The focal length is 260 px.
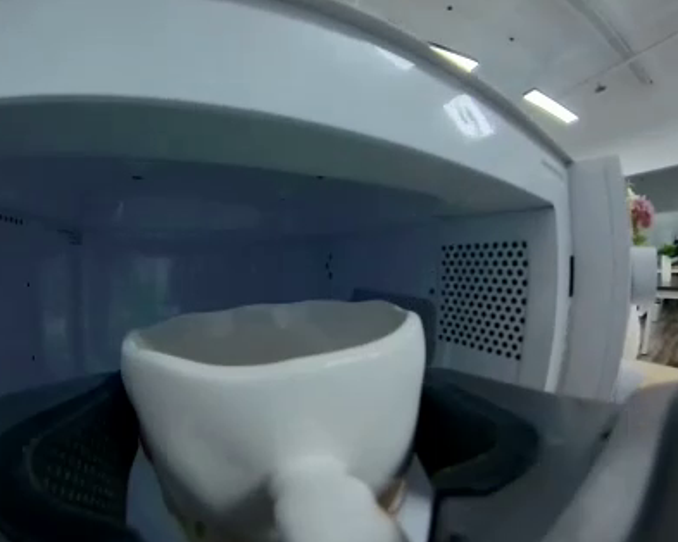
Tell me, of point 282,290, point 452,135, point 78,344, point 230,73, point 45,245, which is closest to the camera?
point 230,73

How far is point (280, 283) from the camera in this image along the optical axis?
12.79 inches

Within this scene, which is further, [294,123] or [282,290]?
[282,290]

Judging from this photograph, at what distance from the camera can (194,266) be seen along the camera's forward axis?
0.872ft

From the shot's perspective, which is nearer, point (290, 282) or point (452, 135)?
point (452, 135)

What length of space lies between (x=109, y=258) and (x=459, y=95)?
12.52 inches

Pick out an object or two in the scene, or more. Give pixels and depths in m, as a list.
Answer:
- white cup (275, 413): 0.050 m

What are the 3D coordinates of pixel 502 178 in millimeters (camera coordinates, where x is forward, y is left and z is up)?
(83, -57, 30)

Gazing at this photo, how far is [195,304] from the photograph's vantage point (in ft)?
0.889

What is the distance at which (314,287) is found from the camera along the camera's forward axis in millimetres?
348

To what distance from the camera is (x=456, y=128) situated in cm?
6.8

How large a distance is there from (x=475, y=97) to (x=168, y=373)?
0.118 meters

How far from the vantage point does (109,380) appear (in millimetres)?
58

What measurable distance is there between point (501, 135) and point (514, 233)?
7.4cm

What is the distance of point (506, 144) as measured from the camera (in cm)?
8.5

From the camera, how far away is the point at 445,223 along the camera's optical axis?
180mm

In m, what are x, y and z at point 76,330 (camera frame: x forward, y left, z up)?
(0.183, 0.264, -0.071)
